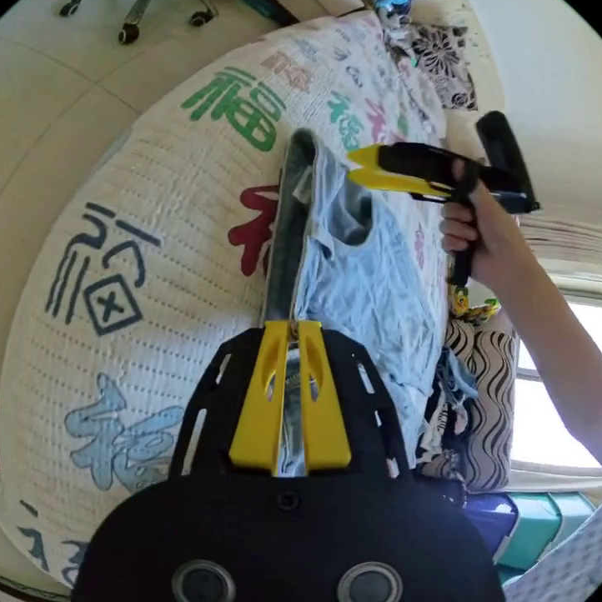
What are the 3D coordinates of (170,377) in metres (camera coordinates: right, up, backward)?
(-0.075, -0.043, -0.117)

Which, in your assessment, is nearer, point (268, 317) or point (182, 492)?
point (182, 492)

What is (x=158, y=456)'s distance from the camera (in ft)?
0.342

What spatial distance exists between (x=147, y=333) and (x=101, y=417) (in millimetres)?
54

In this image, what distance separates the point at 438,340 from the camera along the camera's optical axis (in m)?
0.852

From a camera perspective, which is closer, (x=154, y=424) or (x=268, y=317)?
(x=154, y=424)

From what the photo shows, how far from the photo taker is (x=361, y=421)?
68 millimetres

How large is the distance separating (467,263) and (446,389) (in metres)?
0.954

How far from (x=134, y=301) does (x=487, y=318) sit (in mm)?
1694

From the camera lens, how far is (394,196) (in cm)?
39.4

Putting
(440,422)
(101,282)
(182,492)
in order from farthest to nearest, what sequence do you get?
(440,422) > (101,282) > (182,492)

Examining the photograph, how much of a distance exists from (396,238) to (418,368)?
0.404 metres

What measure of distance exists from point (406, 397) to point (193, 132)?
1.746 ft

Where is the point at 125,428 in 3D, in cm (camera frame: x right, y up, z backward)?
(-9.6, -6.8, -9.3)

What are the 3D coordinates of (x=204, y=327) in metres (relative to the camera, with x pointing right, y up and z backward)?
(-0.060, -0.016, -0.137)

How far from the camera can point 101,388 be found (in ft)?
0.289

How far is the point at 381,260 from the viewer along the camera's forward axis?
1.011 ft

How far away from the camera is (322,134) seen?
9.03 inches

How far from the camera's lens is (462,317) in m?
1.268

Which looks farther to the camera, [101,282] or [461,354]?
[461,354]

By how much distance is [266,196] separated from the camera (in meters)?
0.172

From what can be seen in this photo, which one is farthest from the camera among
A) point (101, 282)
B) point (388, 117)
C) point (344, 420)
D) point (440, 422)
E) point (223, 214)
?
point (440, 422)

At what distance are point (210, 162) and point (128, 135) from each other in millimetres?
59
